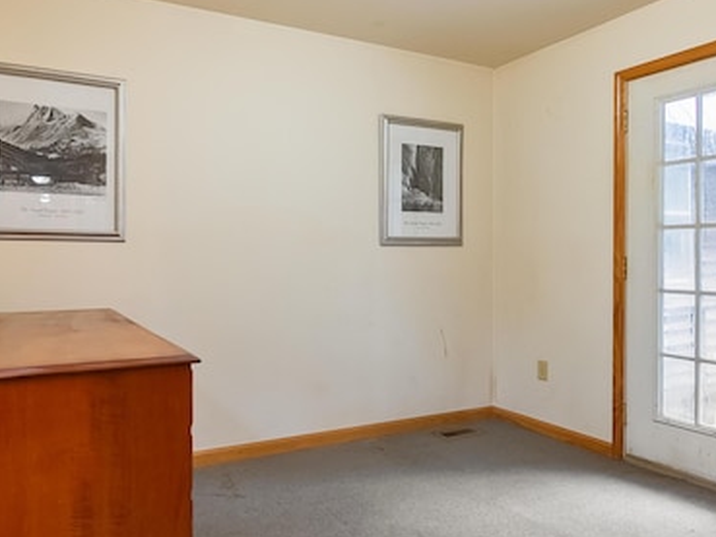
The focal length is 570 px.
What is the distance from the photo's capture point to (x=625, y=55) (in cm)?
303

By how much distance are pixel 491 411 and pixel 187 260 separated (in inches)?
87.5

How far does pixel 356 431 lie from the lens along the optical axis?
3.25 meters

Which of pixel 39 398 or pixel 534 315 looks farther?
pixel 534 315

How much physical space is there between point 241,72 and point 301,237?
912mm

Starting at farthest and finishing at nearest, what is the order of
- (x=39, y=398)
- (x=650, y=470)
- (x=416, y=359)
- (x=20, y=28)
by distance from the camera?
(x=416, y=359)
(x=650, y=470)
(x=20, y=28)
(x=39, y=398)

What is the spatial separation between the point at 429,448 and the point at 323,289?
105cm

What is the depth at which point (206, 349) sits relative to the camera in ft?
9.24

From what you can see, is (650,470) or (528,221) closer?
(650,470)

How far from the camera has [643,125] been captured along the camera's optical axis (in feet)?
9.73

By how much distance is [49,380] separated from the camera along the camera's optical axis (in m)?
1.07

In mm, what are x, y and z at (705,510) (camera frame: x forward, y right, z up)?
(2423, 1422, -1002)

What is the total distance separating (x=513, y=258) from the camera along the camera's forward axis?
12.1 feet

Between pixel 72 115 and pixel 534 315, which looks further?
pixel 534 315

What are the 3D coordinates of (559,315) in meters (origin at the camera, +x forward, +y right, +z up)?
(3.38, 1.16, -0.27)

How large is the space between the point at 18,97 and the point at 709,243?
3.15 meters

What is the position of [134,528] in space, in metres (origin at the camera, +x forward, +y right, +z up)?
(1.14, -0.47, -0.54)

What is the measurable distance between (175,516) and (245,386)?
5.74 feet

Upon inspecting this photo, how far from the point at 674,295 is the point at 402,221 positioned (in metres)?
1.45

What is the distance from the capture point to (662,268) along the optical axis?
2894 mm

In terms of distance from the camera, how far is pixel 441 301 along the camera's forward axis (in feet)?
11.8

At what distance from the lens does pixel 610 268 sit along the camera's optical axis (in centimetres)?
309

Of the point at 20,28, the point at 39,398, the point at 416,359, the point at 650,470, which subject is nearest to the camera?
the point at 39,398
